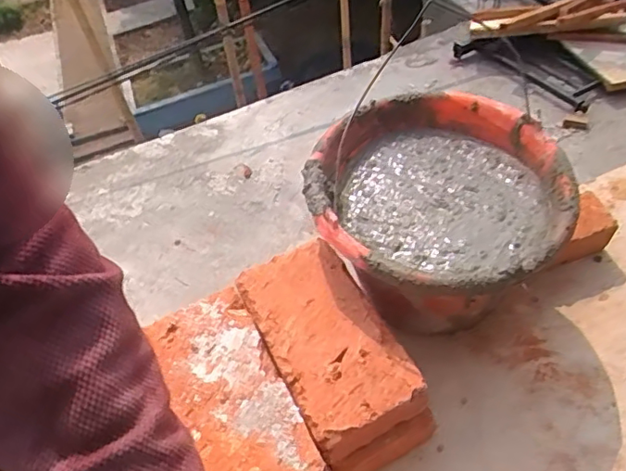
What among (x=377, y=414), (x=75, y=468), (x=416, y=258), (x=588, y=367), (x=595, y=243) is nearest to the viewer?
(x=75, y=468)

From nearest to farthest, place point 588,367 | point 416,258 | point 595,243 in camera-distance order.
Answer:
1. point 416,258
2. point 588,367
3. point 595,243

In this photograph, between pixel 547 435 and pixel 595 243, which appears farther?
pixel 595 243

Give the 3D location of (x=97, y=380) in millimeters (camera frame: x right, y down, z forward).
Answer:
(-82, 55, 222)

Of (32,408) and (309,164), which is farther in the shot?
(309,164)

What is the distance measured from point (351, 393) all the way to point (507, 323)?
0.215m

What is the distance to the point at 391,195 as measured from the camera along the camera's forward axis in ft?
1.881

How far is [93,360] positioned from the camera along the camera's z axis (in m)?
0.223

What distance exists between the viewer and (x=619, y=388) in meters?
0.546

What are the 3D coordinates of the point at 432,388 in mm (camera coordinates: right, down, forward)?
(118, 150, 572)

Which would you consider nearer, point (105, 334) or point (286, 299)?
point (105, 334)

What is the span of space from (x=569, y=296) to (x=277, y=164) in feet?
7.442

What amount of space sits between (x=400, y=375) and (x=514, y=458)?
147 mm

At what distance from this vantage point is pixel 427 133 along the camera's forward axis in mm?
618

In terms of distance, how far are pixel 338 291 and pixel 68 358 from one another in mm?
336

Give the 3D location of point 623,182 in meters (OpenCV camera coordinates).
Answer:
(0.379, -0.065, 0.707)

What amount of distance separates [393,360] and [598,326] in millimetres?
248

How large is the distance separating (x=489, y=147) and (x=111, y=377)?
0.468 metres

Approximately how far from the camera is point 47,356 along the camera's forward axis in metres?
0.212

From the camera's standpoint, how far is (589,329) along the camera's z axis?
588mm

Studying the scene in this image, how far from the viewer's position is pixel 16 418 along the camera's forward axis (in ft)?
0.720

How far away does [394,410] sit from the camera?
0.463 metres

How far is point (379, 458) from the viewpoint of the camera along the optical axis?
50.5 centimetres
